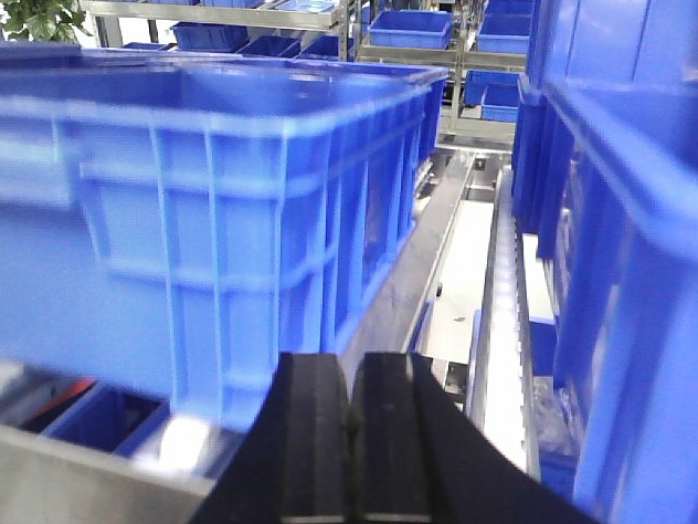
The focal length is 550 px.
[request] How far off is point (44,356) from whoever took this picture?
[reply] Point (44,356) appears at a camera distance of 33.5 centimeters.
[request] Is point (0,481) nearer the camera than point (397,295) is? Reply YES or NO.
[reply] YES
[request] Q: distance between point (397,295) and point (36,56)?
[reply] Measured point to point, point (397,295) and point (36,56) are 56.2 centimeters apart.
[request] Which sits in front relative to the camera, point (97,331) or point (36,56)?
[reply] In the depth comparison of point (97,331) and point (36,56), the closer one is point (97,331).
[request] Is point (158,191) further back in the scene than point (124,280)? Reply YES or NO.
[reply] NO
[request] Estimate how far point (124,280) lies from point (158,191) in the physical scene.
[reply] Point (124,280) lies at a distance from point (158,191) of about 6.5 centimeters.
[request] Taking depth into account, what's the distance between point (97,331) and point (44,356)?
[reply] Measured point to point, point (97,331) and point (44,356) are 5.2 centimeters apart.
